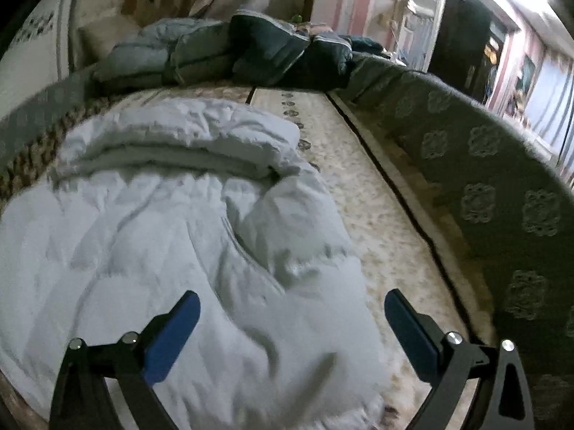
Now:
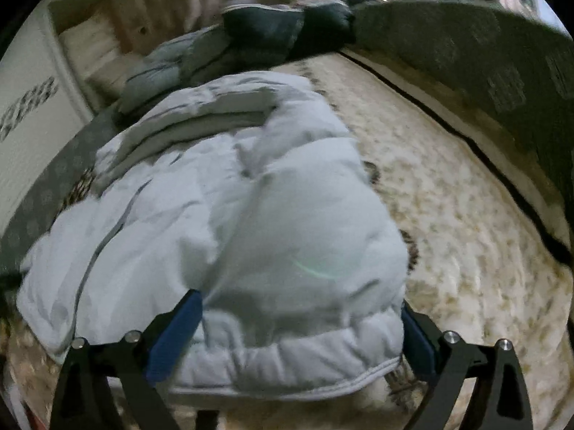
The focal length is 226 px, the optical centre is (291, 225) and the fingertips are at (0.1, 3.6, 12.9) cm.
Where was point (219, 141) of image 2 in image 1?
[209, 186]
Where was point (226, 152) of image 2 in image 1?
[216, 204]
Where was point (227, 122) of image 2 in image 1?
[218, 164]
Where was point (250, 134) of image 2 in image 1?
[242, 188]
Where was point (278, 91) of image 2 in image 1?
[281, 152]
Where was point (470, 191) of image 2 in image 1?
[421, 293]
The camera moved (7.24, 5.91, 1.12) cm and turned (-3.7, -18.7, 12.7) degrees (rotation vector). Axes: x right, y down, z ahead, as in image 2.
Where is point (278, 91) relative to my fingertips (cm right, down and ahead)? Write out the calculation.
In image 1: (281, 152)
Lens distortion: large, but it has little effect on this depth
With the camera's turn undone = (281, 152) rotated by (3.7, 18.7, -12.7) degrees = (338, 129)
Shift in x = 338 − 278 = 60 px
Pixels from centre = 338 − 291 = 47 px
Depth = (focal length × move right − pixels from centre × move ahead) / shift = (226 × 7.24 − 47 × 1.12) / 60 = (1636.24 − 52.64) / 60 = 1583.6 / 60 = 26.4 cm
Right of the camera ≈ -1.7 cm
Down from the camera ≈ -17.9 cm
Offset = (right, down, depth) − fingertips = (-1.7, -17.9, 26.4) − (0.1, 3.6, 12.9) = (-1.8, -21.5, 13.5) cm
Between the fingers? no
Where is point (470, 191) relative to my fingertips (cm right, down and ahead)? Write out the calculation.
In image 1: (421, 293)
Lens distortion: too large to triangulate
Depth ≈ 16.4 cm
Right of the camera ≈ 17.2 cm
Down from the camera ≈ -3.3 cm
Offset = (right, down, depth) − fingertips = (17.2, -3.3, 16.4) − (0.1, 3.6, 12.9) = (17.1, -6.9, 3.5) cm
Between the fingers? no
